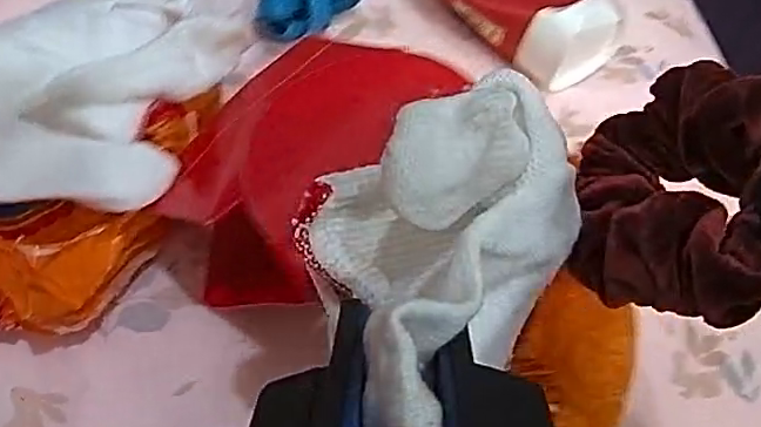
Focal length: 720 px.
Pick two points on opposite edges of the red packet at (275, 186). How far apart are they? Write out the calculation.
Physical span ~ 9.0 cm
Edge pixels: (203, 286), (377, 47)
Apparent span = sqrt((377 - 203)**2 + (286 - 47)**2) = 296 px
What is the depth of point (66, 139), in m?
0.186
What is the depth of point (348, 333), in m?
0.109
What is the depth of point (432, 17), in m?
0.323
